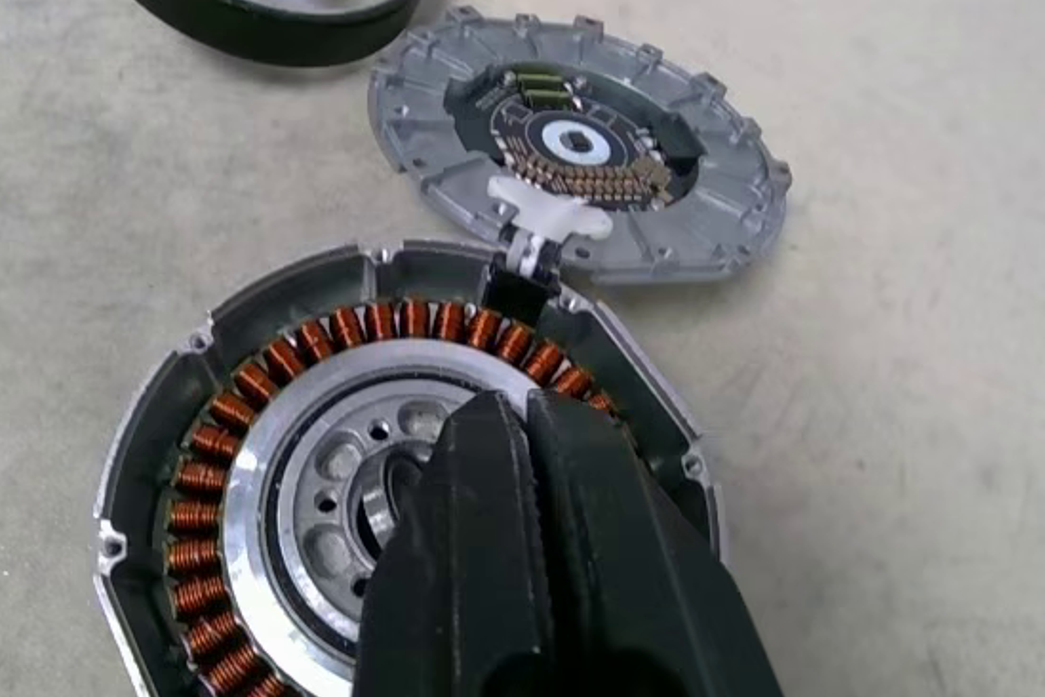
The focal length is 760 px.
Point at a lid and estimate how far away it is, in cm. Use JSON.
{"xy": [539, 132], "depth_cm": 16.8}
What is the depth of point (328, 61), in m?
0.176
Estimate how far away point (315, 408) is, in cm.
12.5
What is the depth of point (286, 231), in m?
0.164
